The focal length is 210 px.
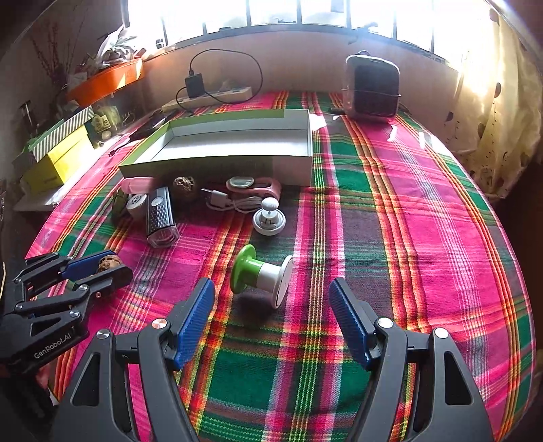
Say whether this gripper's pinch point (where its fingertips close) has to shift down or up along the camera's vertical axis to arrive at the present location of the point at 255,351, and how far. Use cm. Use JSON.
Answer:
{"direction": "down", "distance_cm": 3.8}

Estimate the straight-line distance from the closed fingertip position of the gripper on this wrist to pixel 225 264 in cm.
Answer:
4.3

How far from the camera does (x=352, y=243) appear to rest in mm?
159

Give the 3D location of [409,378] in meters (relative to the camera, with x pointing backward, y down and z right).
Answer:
(-0.084, 0.096, 0.089)

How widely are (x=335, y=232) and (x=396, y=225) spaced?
6.2 cm

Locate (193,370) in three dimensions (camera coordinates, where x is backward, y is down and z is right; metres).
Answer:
(-0.102, 0.089, -0.048)

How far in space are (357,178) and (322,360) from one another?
18.4 cm

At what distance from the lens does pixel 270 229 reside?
0.160 meters

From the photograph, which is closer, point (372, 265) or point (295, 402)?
point (295, 402)

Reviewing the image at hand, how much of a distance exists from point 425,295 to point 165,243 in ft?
0.705

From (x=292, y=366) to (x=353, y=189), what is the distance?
0.171 meters

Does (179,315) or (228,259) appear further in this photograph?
(228,259)

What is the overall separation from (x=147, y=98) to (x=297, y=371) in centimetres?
81.8

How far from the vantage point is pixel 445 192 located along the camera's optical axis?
0.193 metres

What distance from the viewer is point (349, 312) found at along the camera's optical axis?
8.2cm

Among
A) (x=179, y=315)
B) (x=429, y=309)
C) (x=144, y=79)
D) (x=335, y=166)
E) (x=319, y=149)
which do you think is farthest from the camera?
(x=144, y=79)

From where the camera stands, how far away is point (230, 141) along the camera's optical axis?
28.5 centimetres

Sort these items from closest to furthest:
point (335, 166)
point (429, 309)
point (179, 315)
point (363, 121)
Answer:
point (179, 315)
point (429, 309)
point (335, 166)
point (363, 121)

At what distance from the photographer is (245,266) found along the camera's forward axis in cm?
12.3

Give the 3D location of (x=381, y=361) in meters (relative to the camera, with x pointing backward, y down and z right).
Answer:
(-0.051, 0.044, 0.037)

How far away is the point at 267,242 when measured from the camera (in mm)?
166

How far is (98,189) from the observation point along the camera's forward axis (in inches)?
10.02

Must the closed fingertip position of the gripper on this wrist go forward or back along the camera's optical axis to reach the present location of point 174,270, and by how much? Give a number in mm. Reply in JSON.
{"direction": "forward", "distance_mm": 23}

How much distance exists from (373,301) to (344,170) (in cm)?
15.1

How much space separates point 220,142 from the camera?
0.938ft

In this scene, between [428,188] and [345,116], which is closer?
[428,188]

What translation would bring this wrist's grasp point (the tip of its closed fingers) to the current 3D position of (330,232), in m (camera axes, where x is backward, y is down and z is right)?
(-0.039, -0.033, 0.049)
